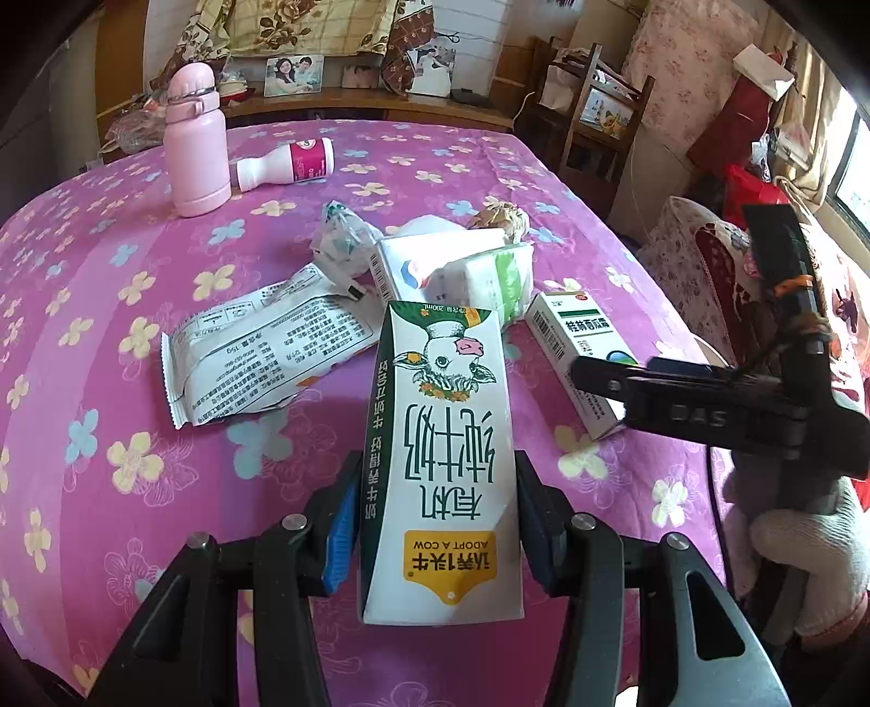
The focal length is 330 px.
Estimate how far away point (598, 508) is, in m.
0.163
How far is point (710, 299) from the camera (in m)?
0.637
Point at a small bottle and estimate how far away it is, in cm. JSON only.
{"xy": [288, 163], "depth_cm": 28.2}
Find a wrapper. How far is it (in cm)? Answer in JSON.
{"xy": [261, 359], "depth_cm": 15.0}
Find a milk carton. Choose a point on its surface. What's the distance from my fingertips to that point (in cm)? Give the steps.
Where the fingertips would meet: at (433, 460), depth: about 13.1 cm
Milk carton: at (443, 451), depth: about 10.1 cm
Ahead = object depth - fingertip depth = 10.1 - 13.1 = -3.0 cm
Right of the fingertips: about 0.3 cm
Down from the fingertips: about -1.1 cm
Distance = sqrt(ahead^2 + right^2 + down^2) = sqrt((-3.0)^2 + 0.3^2 + (-1.1)^2) = 3.2 cm
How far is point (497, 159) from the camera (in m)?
0.492
